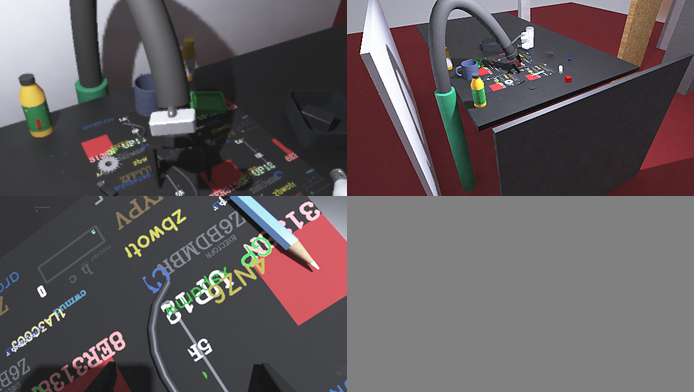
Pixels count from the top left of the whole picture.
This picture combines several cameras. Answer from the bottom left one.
[request] Is the pencil near [272, 226] nearer the camera than the spot at [96, 269] is?
[reply] yes
[request] How far does the camera sit from the spot at [346, 242]? Report lengths in inches. Use a full sentence.
[reply] The distance between the lens and the spot at [346, 242] is 6.4 in.
[request] Is the spot at [302, 254] out past 3 in from the camera?
[reply] yes
[request] How far is the spot at [302, 254] to the pencil near [272, 226]? Report lengths in inches. Use a full sentence.
[reply] The distance of the spot at [302, 254] from the pencil near [272, 226] is about 1.1 in.
